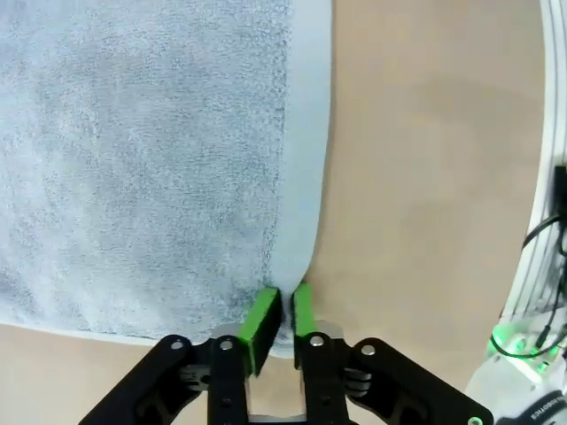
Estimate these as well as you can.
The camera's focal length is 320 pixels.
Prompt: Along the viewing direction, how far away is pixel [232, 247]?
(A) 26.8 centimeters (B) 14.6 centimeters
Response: (B)

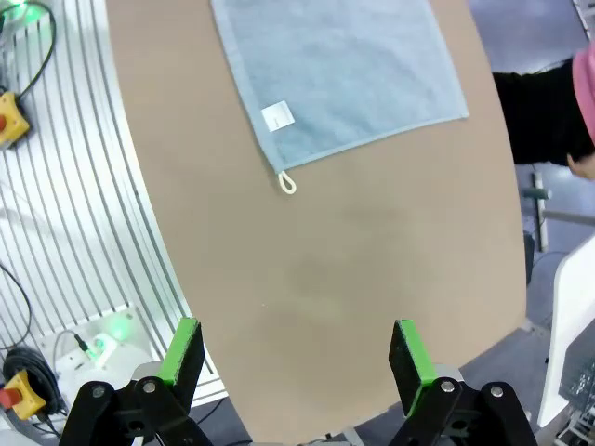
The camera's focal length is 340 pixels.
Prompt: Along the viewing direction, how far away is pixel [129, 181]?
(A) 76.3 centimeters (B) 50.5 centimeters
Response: (B)

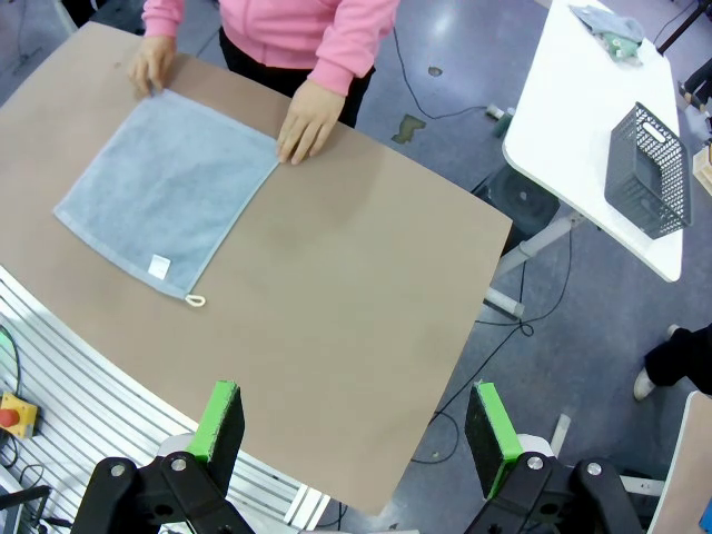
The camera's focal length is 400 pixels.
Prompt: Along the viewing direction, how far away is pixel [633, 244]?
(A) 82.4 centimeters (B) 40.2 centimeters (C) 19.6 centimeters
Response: (A)

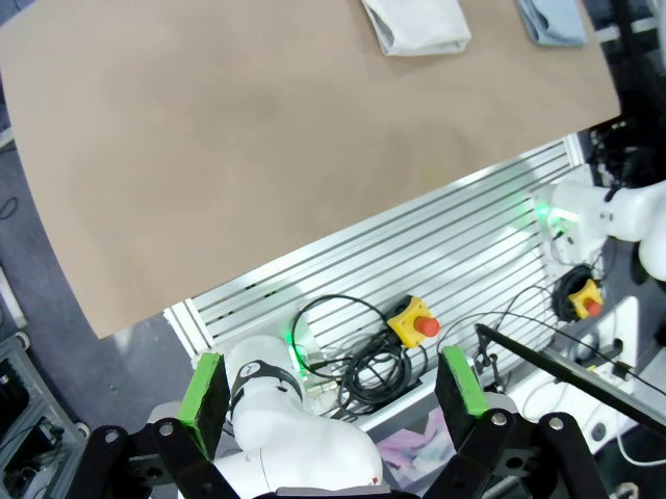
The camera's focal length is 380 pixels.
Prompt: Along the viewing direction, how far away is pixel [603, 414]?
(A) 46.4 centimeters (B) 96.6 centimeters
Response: (B)

